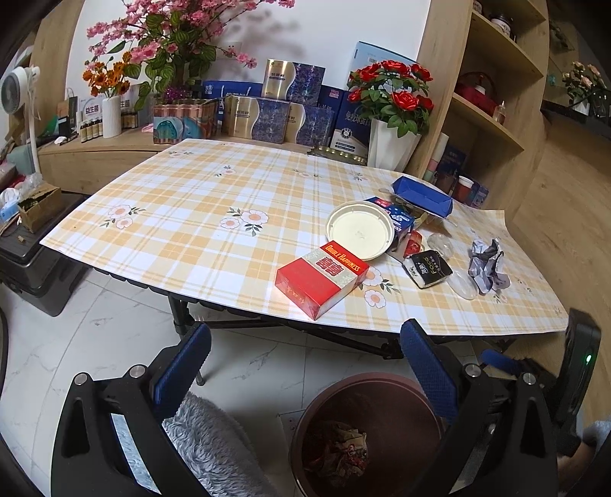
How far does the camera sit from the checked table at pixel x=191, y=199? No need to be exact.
33 cm

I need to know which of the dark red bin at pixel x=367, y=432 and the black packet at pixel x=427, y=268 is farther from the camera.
The dark red bin

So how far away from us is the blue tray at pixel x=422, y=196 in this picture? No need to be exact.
41 cm

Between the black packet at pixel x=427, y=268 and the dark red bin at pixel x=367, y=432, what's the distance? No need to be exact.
41 cm

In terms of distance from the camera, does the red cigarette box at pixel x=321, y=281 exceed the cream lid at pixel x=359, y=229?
No

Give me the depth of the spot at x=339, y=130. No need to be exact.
85 cm

